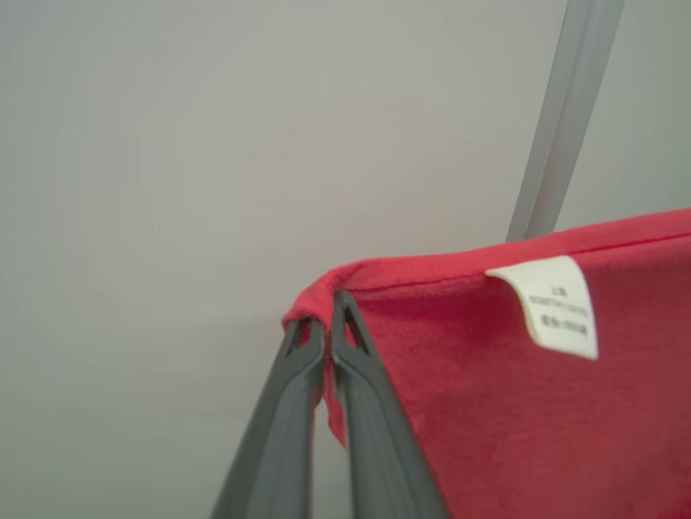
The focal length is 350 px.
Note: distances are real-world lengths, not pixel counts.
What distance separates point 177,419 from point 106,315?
125mm

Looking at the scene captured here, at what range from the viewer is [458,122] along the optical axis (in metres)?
0.313

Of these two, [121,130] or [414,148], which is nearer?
[121,130]

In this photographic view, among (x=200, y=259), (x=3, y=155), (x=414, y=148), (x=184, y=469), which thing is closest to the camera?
(x=3, y=155)

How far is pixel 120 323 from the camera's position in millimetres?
263

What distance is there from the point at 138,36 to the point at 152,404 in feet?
0.927

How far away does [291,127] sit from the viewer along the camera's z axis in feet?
0.836

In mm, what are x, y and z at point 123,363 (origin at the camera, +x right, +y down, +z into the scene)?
(-181, 85, 276)

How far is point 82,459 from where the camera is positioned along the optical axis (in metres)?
0.295

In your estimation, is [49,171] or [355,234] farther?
[355,234]

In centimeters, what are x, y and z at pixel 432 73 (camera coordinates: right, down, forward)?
(6.7, -14.5, 28.1)

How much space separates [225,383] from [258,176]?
0.633ft

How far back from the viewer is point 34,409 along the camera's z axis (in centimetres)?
26.2

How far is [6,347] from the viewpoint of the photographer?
23.8 centimetres

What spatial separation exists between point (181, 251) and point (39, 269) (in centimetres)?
9.2

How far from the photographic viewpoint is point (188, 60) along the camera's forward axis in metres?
0.217

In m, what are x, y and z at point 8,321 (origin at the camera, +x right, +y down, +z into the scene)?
(-0.238, 0.044, 0.233)

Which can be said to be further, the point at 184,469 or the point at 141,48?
the point at 184,469

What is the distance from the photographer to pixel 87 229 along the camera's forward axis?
23.0 centimetres

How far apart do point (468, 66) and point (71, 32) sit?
0.907 ft

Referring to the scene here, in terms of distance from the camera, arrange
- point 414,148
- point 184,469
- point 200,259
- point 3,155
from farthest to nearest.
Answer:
point 184,469, point 414,148, point 200,259, point 3,155

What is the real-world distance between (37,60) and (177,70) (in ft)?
0.244

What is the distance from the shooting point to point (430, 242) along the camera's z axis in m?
0.350
